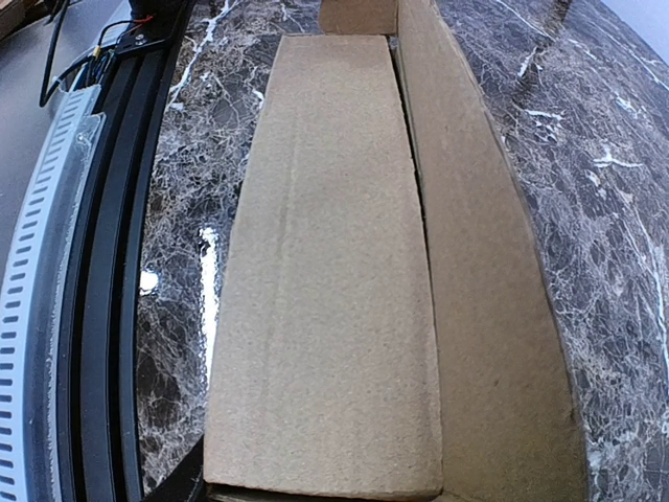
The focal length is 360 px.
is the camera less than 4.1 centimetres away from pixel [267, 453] No.
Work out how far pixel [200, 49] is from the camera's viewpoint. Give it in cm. About 29.9 centimetres.
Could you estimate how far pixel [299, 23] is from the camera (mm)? About 314 millimetres.
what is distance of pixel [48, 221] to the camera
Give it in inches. About 8.4 inches.
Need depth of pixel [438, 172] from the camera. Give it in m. About 0.088 metres.
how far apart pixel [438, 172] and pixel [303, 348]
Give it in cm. About 5.5 centimetres.
